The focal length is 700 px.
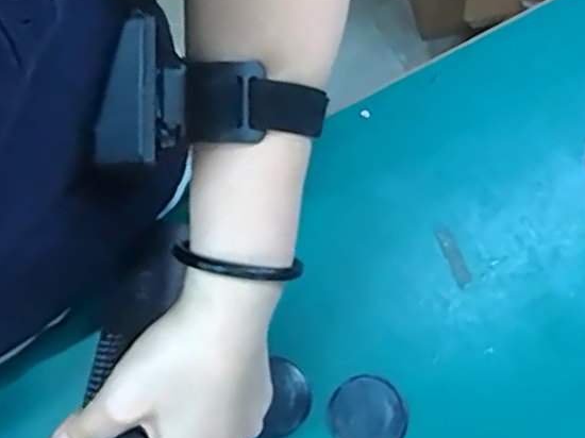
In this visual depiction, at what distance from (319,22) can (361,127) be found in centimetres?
21.2

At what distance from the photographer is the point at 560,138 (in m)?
0.506

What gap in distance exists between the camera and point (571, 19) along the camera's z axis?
529mm

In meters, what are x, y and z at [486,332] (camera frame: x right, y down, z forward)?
(0.134, 0.077, 0.479)

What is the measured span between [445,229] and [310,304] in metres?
0.110

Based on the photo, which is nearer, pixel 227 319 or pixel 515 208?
pixel 227 319

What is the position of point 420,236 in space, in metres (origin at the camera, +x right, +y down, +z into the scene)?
(0.091, 0.012, 0.494)

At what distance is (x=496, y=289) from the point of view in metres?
0.484

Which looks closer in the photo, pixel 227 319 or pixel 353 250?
pixel 227 319

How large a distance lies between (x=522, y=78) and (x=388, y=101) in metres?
0.103

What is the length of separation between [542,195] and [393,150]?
0.112m

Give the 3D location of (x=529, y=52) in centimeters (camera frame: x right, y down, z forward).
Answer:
(18.0, -12.7, 52.0)

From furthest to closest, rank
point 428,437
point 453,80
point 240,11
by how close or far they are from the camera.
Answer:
point 453,80
point 428,437
point 240,11

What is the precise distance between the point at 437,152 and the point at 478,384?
16.4 cm

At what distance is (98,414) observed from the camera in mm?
320

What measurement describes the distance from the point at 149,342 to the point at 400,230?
234mm

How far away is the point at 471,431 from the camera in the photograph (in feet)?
1.525

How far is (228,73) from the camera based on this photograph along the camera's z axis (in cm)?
29.7

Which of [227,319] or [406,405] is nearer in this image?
[227,319]

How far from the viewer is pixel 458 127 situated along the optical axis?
0.509 m

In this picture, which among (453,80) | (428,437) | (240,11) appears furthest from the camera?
(453,80)

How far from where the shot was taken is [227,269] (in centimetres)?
30.9

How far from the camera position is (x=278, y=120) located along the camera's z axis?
30.5 centimetres
